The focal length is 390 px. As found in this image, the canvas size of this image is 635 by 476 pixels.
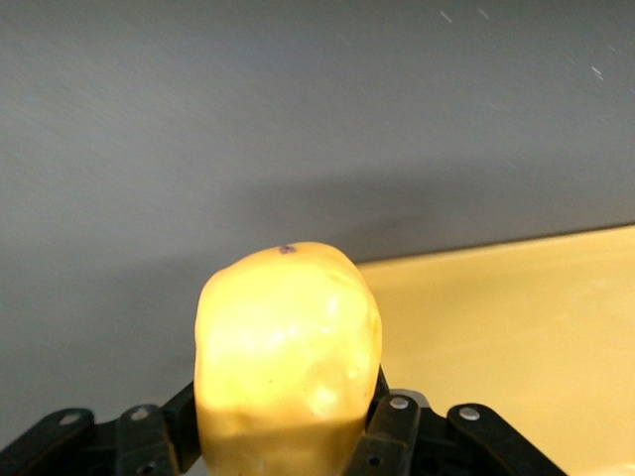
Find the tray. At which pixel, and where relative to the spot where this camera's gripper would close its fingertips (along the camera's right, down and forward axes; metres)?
[516, 317], offset (0.129, -0.016, 0.067)

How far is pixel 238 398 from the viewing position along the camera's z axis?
0.413 feet

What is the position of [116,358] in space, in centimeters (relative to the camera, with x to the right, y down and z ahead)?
(-12.7, 7.2, 23.7)

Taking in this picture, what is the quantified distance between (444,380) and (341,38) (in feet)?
0.628

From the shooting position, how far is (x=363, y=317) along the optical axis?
13.4cm

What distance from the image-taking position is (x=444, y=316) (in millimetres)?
212

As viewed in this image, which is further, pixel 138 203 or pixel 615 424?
pixel 138 203

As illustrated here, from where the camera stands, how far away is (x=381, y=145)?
0.231m

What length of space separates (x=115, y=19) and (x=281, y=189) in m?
0.123

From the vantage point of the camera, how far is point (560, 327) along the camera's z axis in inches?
9.60

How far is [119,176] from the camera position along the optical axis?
0.215 meters

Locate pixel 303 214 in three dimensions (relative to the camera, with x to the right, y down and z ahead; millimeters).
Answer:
(-11, -17, 234)

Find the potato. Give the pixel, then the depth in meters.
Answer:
(289, 351), 0.126 meters

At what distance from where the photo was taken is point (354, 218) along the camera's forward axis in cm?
23.8

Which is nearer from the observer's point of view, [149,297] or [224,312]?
[224,312]

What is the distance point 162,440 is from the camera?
0.308 ft

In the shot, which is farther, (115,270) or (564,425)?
(115,270)

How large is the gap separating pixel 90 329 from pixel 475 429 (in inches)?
8.77
